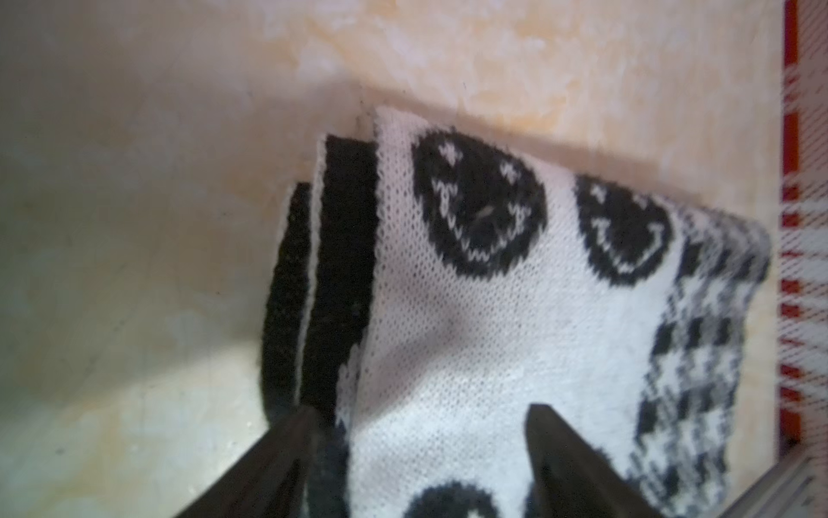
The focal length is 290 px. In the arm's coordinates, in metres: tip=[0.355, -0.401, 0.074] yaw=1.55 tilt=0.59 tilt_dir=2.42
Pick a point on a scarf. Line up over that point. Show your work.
Scarf: pixel (493, 336)
Where the gripper would land: (399, 395)
Error right in the image ≈ 0.042 m
Error up in the image ≈ 0.017 m
Image right, in the arm's axes = (cos(yaw), sin(yaw)) = (cos(1.55), sin(1.55)) = (0.021, 1.000)
Image up, in the arm's axes = (-sin(yaw), cos(yaw)) = (-1.000, 0.021)
Move = error right × image right + error up × image up = 0.042 × (0.021, 1.000) + 0.017 × (-1.000, 0.021) = (-0.016, 0.042) m
New position = tip + move = (0.355, -0.401) + (-0.016, 0.042) = (0.339, -0.359) m
Length of the move = √((-0.016)² + 0.042²) = 0.045 m
Lined up before the move (within 0.02 m)? 0.045 ≥ 0.02, so no
